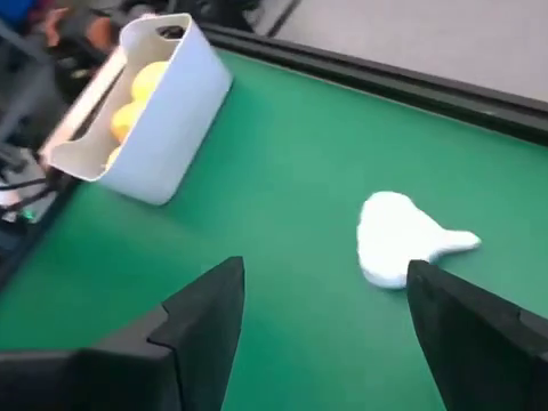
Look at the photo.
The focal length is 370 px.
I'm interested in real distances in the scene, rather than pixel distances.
straight-line distance point column 256, row 252 to point column 171, row 39 ... 27.3 cm
pixel of the whitish rectangular bin ... column 150, row 109
sensor-to-point column 112, row 329 distance ... 36.9 cm
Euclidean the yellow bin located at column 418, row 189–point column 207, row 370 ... not in the image
